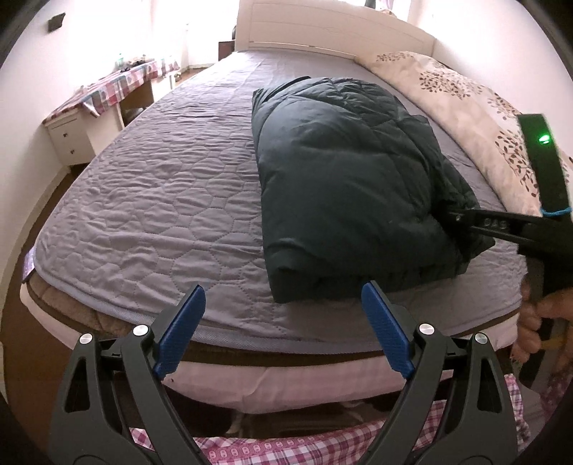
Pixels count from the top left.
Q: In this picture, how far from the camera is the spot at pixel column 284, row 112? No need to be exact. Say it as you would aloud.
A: twenty-two centimetres
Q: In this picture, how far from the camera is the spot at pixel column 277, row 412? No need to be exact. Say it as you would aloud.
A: seventeen centimetres
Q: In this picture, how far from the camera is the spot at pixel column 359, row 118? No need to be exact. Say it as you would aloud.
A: nineteen centimetres
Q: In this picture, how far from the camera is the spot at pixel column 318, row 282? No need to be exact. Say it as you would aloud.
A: seventeen centimetres
